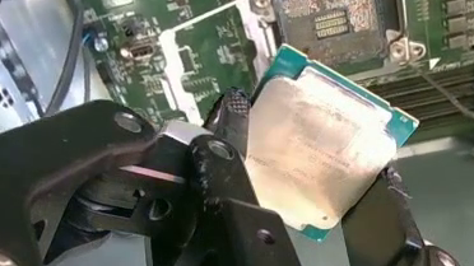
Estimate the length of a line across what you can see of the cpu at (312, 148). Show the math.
Actual size: about 4.1 cm
Opposite edges: (249, 112), (371, 182)
Size in the image = sqrt((371 - 249)^2 + (182 - 112)^2) = 141 px
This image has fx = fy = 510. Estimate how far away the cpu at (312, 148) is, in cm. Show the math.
Distance = focal length * actual size / size in the image = 510 * 4.1 / 141 = 14.8 cm
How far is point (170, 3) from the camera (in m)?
0.28
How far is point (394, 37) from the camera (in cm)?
29.0
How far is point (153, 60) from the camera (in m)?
0.30
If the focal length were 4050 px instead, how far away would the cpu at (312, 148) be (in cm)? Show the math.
Distance = focal length * actual size / size in the image = 4050 * 4.1 / 141 = 117.8 cm
